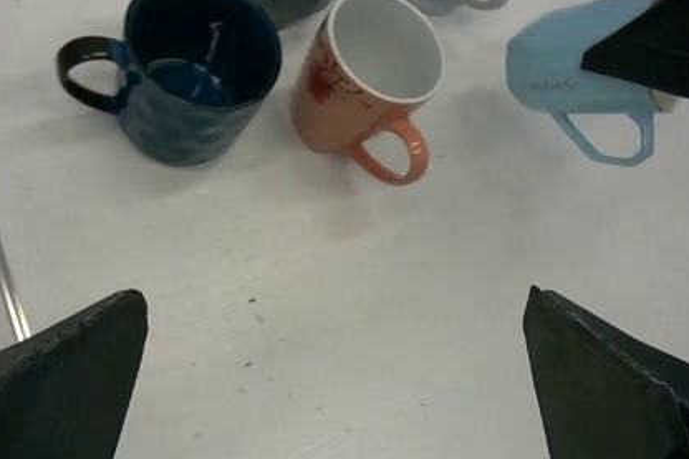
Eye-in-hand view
**Question:** Coming at the blue mug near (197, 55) from the side opposite the gripper: is that from the right or left in the image? Answer in JSON.
**Answer:** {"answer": "left"}

**Question:** If you number the objects in this photo along a horizontal line so that the blue mug gets a larger number than the salmon-handled cup, do you start counting from the right or left? Answer in JSON.
**Answer:** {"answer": "right"}

